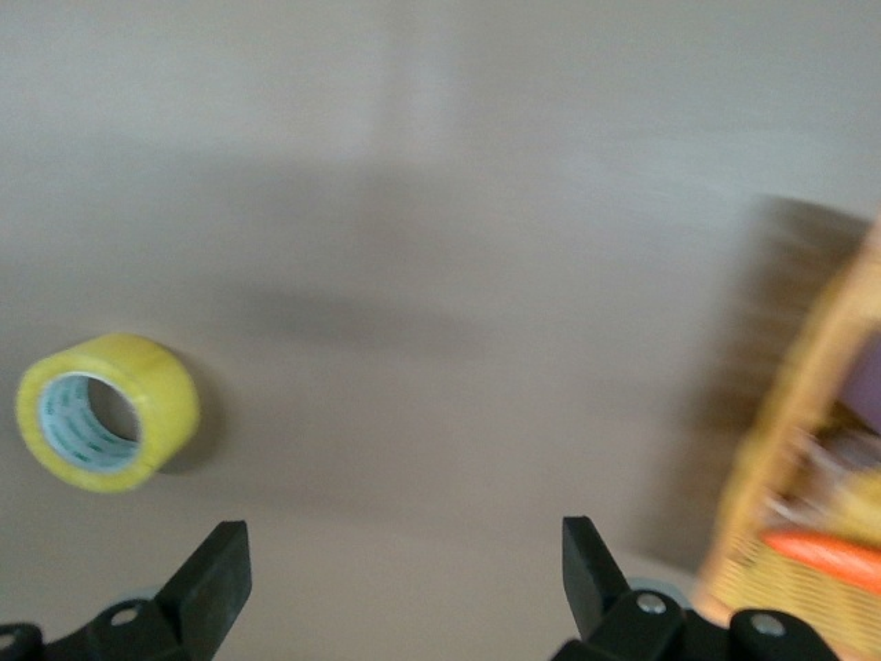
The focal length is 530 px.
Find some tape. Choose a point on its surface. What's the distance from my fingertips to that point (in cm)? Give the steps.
Where the fingertips would meet: pixel (408, 526), depth ≈ 16.4 cm
Tape: pixel (62, 430), depth ≈ 36.2 cm
Ahead = object depth - fingertip depth = 36.2 - 16.4 = 19.8 cm
Right of the fingertips ≈ -25.1 cm
Down from the fingertips ≈ 0.7 cm
Distance = √(ahead² + right² + down²) = √(19.8² + (-25.1)² + 0.7²) = 32.0 cm
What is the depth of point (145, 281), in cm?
39.0
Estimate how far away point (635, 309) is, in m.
0.365
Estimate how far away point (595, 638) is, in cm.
9.3
